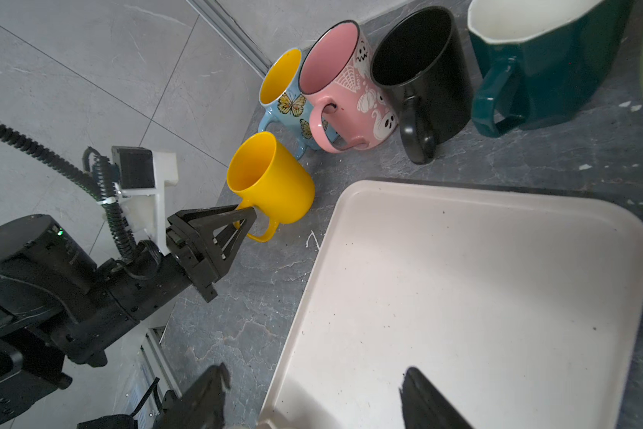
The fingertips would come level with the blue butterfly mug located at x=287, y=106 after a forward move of 12.8 in.
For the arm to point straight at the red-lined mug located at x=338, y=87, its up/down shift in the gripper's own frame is 3.6 in up.
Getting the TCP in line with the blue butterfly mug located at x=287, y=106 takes 1.2 in to the left and 2.8 in up.
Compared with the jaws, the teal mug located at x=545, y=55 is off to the right.
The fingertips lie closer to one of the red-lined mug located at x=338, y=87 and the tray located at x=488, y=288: the tray.
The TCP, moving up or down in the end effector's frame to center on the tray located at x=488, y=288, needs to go 2.2 in down.
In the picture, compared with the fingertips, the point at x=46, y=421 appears lower.
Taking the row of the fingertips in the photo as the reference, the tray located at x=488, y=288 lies above it.
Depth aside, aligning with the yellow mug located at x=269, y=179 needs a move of 1.8 in to the left and 0.1 in up.
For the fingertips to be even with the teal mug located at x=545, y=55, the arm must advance 5.1 in.
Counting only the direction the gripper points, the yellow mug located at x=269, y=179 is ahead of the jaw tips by 8.9 in.
